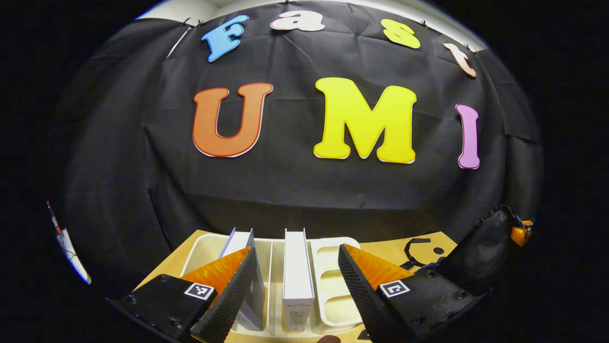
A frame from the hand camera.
Prompt: Does the spot at (283, 154) lie beyond 9in of the camera?
Response: Yes

Prompt: How far off is the spot at (157, 138) from whoever took this picture, in inches? Just the number.
Response: 17.6

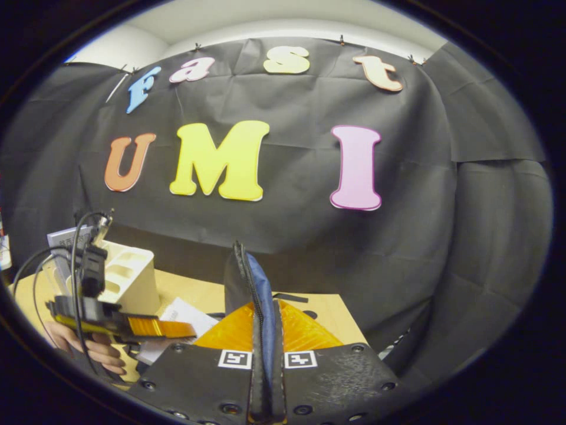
Prompt: Does the spot at (107, 269) lie beyond 5in of the camera?
Response: Yes

Prompt: How far off is the spot at (408, 199) from whoever took this picture, in inches? Just the number.
Response: 22.0

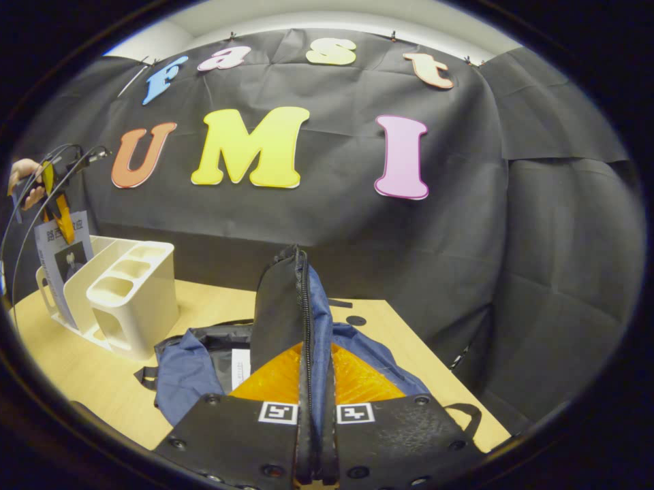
Prompt: Does the spot at (144, 264) lie beyond 6in of the camera?
Response: Yes

Prompt: How far off is the spot at (338, 103) from whoever took this picture, in inches? Just the number.
Response: 23.5

